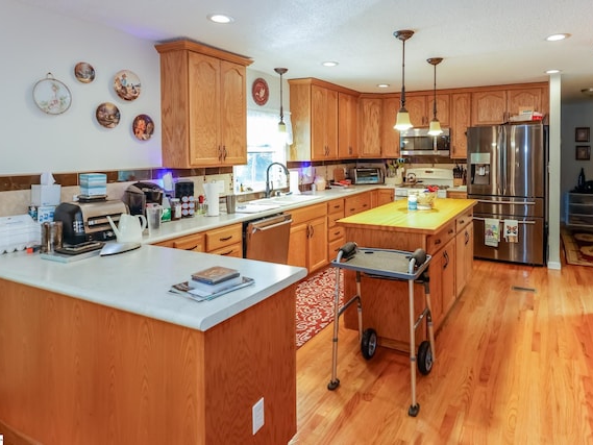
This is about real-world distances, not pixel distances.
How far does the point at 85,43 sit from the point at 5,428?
2356 mm

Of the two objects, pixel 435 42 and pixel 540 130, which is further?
pixel 540 130

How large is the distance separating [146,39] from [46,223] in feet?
5.71

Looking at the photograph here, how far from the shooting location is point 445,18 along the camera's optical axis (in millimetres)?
3093

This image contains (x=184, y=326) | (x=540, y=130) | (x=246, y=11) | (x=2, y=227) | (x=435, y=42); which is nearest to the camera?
(x=184, y=326)

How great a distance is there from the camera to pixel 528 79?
214 inches

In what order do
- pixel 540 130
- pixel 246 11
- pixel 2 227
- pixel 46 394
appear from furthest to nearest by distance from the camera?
pixel 540 130
pixel 246 11
pixel 2 227
pixel 46 394

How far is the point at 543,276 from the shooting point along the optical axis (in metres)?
5.04

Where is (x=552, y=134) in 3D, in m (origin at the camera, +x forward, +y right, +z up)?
(5.29, 2.94, 1.00)

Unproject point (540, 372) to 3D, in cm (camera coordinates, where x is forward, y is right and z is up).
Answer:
(285, 151, -93)

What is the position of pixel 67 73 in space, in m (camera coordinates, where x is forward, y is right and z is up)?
(3.05, -1.48, 0.96)

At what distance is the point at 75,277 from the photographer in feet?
6.54

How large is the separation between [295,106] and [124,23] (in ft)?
8.52

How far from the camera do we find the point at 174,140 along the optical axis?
12.2 feet

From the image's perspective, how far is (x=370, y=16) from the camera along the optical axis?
3.04 m

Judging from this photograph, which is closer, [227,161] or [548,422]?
[548,422]

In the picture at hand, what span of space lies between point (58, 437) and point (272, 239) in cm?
235

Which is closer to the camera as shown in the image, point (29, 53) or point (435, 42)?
point (29, 53)

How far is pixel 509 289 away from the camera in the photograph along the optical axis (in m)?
4.59

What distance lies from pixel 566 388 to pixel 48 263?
2.88 m

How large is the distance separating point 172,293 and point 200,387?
36 centimetres

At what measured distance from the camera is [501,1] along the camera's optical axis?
2.78 metres

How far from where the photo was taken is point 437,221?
3.23 metres
